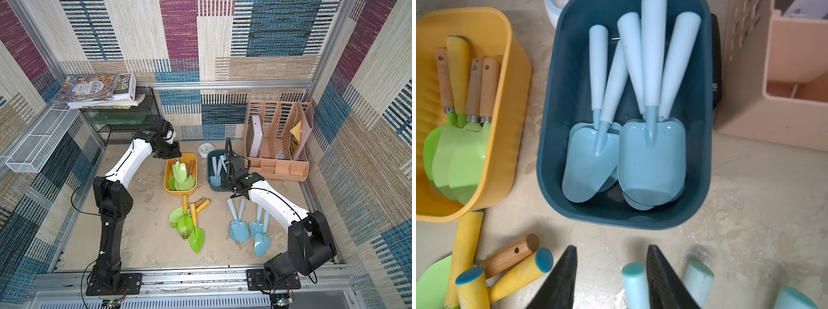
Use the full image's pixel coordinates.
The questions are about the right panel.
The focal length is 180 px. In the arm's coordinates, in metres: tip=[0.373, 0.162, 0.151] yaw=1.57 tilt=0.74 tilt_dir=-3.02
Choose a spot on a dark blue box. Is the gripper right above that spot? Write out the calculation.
Dark blue box: pixel (553, 110)
Where the gripper would land: (624, 232)
Gap right in the image: about -0.075 m
Gap up in the image: about 0.123 m
Image right, in the arm's axes = (cos(yaw), sin(yaw)) = (cos(1.57), sin(1.57)) = (0.001, 1.000)
Image up, in the arm's axes = (-sin(yaw), cos(yaw)) = (-1.000, 0.001)
Move = gap right * image right + gap up * image up = -0.075 * (0.001, 1.000) + 0.123 * (-1.000, 0.001) = (-0.123, -0.075) m
New position = tip + move = (0.373, 0.162) + (-0.123, -0.075) = (0.250, 0.087) m
Length of the move = sqrt((-0.123)^2 + (-0.075)^2) = 0.144 m
Lined up (within 0.02 m)? 0.144 >= 0.02, so no
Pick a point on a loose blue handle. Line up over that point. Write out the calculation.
Loose blue handle: pixel (633, 287)
Where the gripper would land: (624, 232)
Gap right in the image: about 0.011 m
Gap up in the image: about -0.044 m
Image right, in the arm's axes = (cos(yaw), sin(yaw)) = (cos(1.57), sin(1.57)) = (0.001, 1.000)
Image up, in the arm's axes = (-sin(yaw), cos(yaw)) = (-1.000, 0.001)
Move = gap right * image right + gap up * image up = 0.011 * (0.001, 1.000) + (-0.044) * (-1.000, 0.001) = (0.044, 0.011) m
New position = tip + move = (0.373, 0.162) + (0.044, 0.011) = (0.417, 0.173) m
Length of the move = sqrt(0.044^2 + 0.011^2) = 0.045 m
Already lined up (within 0.02 m)? 0.045 >= 0.02, so no
